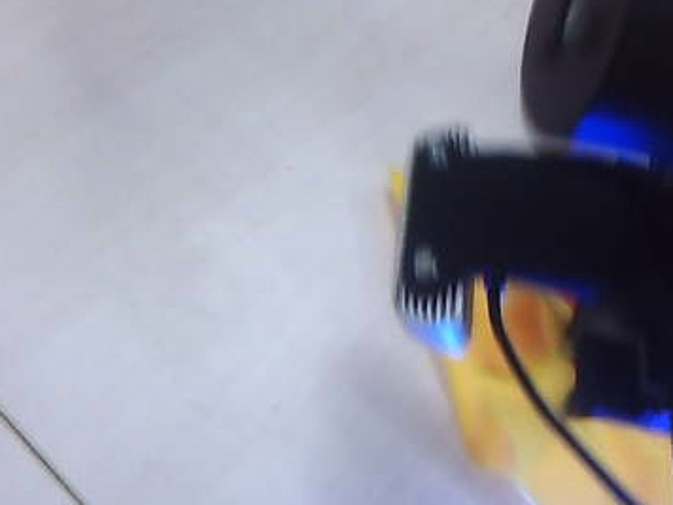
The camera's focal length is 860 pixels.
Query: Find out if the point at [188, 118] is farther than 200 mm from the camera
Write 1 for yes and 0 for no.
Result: 1
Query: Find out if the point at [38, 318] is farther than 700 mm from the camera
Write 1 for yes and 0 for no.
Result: 0
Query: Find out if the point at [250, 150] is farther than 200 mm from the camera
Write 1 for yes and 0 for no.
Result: 1
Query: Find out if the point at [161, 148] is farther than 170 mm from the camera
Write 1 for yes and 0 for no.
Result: 1
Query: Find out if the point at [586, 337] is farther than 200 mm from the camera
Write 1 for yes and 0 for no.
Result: 1
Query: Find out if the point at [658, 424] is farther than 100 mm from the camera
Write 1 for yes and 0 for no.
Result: 1
